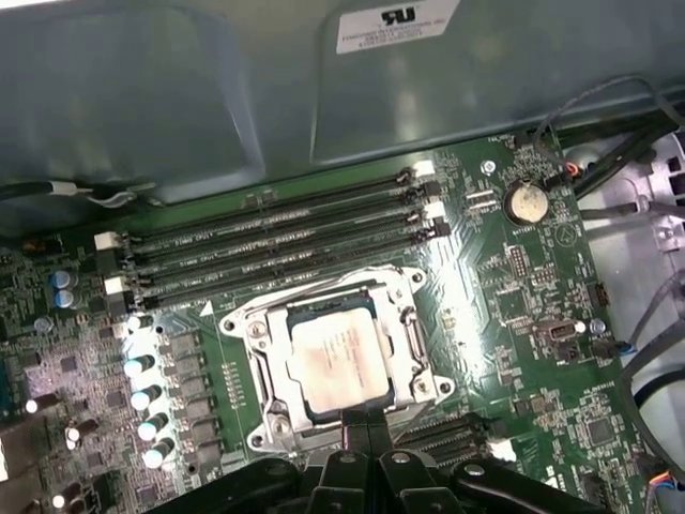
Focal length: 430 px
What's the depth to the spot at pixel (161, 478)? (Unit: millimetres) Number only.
194
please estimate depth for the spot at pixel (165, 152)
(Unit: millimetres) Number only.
153
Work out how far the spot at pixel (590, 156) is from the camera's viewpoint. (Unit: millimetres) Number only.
243
